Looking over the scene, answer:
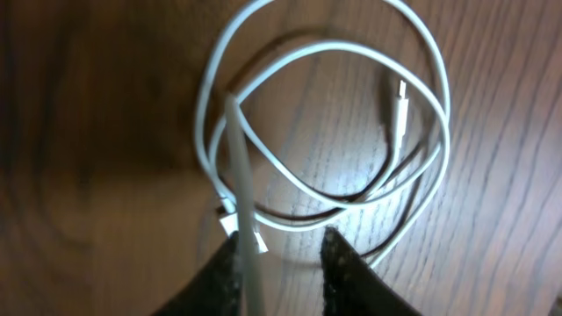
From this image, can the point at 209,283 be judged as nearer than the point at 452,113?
Yes

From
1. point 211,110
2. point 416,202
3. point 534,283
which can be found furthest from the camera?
point 534,283

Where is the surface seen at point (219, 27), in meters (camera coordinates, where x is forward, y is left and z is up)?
(0.113, 0.023, 0.052)

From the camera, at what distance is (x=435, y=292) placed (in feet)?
0.53

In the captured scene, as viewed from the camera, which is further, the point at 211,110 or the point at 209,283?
the point at 211,110

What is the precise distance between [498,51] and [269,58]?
0.338 feet

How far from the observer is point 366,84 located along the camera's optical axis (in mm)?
125

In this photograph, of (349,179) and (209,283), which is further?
(349,179)

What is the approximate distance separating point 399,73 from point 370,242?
8.4cm

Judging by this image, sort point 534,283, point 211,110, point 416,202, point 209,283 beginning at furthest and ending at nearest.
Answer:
point 534,283, point 416,202, point 211,110, point 209,283

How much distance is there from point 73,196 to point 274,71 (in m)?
0.10

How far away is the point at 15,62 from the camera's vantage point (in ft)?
0.36

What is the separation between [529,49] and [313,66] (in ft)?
0.33

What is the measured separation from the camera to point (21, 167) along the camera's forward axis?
12.0 centimetres

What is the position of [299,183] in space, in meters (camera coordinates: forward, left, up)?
(0.133, -0.010, -0.013)

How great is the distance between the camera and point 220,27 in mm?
113

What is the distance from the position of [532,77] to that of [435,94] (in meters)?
0.05

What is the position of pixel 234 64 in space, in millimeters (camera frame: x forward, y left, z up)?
(117, 18, 38)

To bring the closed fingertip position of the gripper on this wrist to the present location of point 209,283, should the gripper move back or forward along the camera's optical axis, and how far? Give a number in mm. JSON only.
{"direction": "back", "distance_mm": 31}

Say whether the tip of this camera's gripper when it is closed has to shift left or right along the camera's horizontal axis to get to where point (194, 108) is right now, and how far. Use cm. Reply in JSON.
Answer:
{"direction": "left", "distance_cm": 3.5}

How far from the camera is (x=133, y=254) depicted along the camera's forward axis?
13.5 cm

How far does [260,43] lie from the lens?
0.12 metres

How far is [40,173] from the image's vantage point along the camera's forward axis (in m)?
0.12

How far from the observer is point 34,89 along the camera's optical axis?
4.43 inches

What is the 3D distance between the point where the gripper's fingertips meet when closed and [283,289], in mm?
64

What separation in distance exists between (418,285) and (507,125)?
3.76 inches

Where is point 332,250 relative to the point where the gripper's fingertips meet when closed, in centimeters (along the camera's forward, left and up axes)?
(-0.8, -1.7, 0.6)
